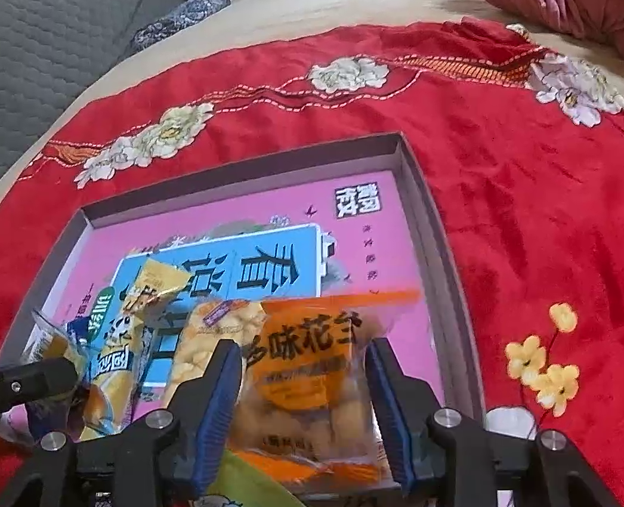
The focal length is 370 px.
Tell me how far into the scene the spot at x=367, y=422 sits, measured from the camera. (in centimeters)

around 10.6 centimeters

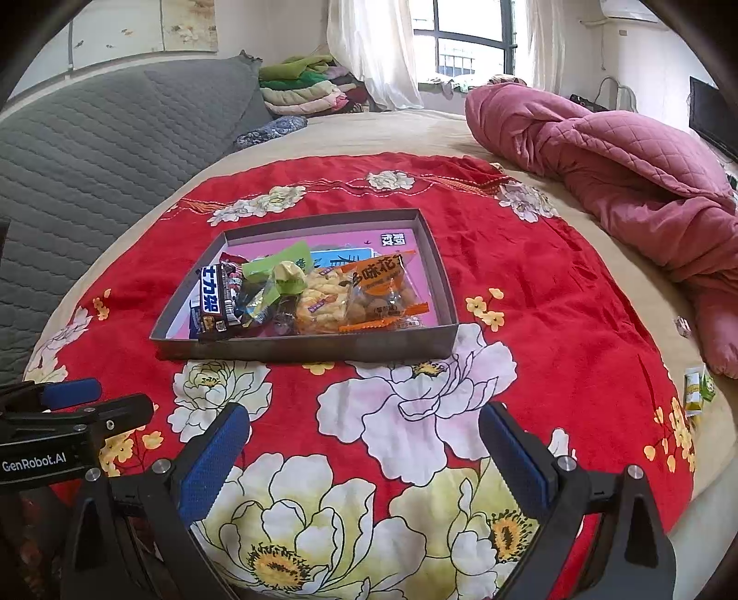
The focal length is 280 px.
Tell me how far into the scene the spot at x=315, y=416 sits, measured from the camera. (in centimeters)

around 20.4 centimeters

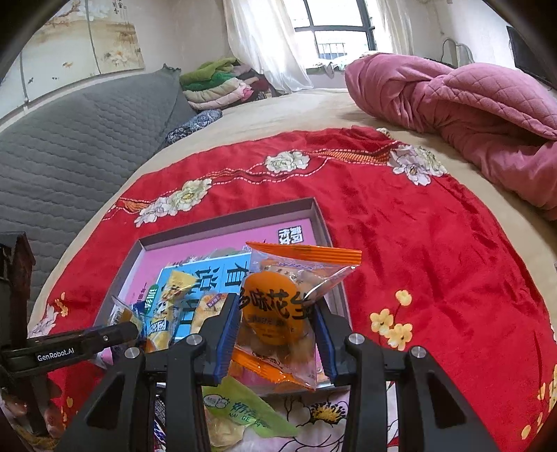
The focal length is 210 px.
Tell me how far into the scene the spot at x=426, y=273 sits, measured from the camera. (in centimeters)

around 18.4 centimeters

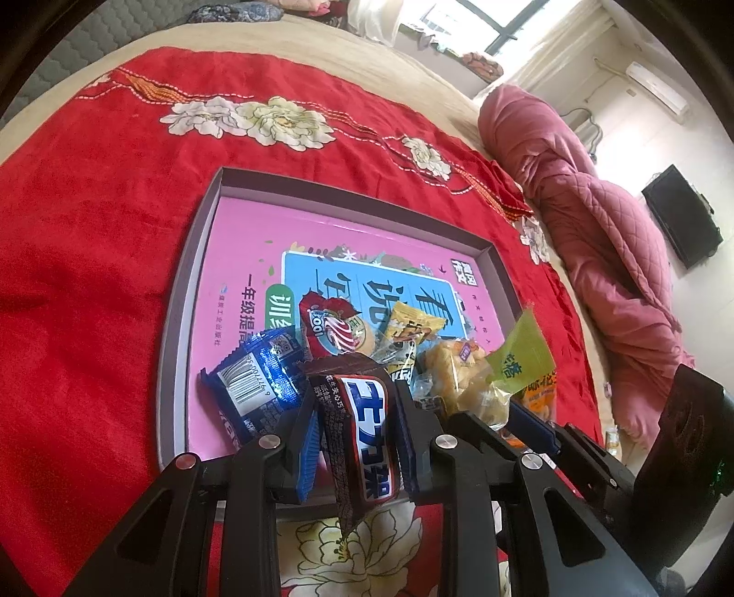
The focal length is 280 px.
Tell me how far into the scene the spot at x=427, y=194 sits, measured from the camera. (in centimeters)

around 32.8 centimeters

